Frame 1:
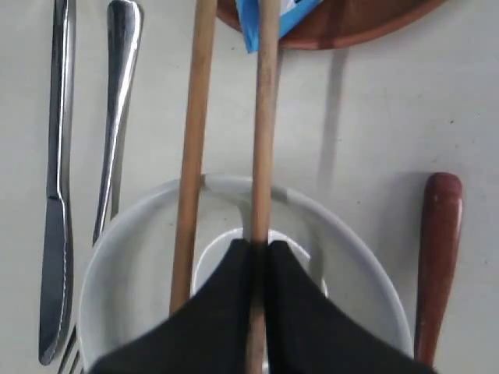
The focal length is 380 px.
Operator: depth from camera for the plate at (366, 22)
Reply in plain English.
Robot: The plate at (366, 22) sits 16.0 centimeters from the camera.
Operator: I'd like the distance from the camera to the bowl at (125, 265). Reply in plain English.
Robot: From the lens, the bowl at (125, 265) is about 16.5 centimeters away.
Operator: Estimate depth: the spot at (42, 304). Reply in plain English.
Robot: The spot at (42, 304) is at a depth of 23.0 centimeters.
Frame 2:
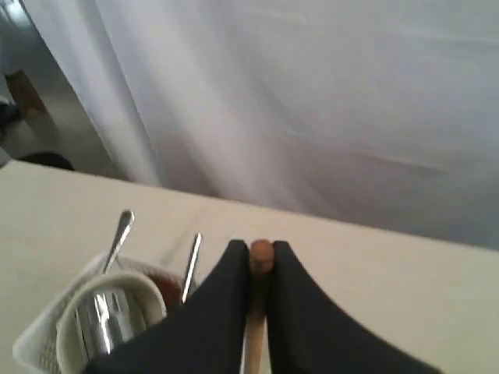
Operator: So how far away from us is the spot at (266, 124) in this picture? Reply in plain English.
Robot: Seen from the camera, the spot at (266, 124) lies at a depth of 89.5 centimeters.
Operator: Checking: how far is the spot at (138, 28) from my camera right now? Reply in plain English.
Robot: In camera coordinates, the spot at (138, 28) has a depth of 85.4 centimeters.
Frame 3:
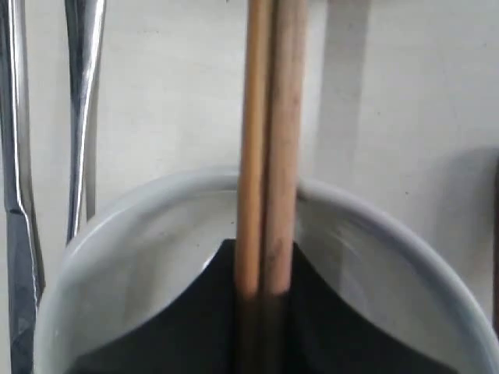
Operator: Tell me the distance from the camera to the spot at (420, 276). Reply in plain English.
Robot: The depth at the spot at (420, 276) is 13.3 centimeters.
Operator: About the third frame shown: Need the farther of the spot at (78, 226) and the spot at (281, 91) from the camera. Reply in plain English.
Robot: Of the two, the spot at (78, 226) and the spot at (281, 91), the farther is the spot at (78, 226).
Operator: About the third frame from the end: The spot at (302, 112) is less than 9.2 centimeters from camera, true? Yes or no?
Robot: no
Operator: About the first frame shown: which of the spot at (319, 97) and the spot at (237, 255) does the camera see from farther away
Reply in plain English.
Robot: Of the spot at (319, 97) and the spot at (237, 255), the one farther from the camera is the spot at (319, 97).
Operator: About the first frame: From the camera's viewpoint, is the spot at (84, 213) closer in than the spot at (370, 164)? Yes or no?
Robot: no
